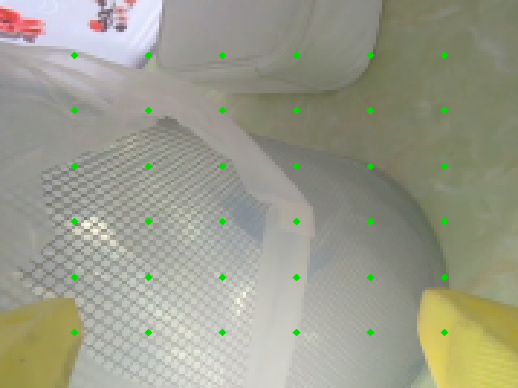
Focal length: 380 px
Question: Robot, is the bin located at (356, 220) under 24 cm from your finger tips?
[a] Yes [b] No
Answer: a

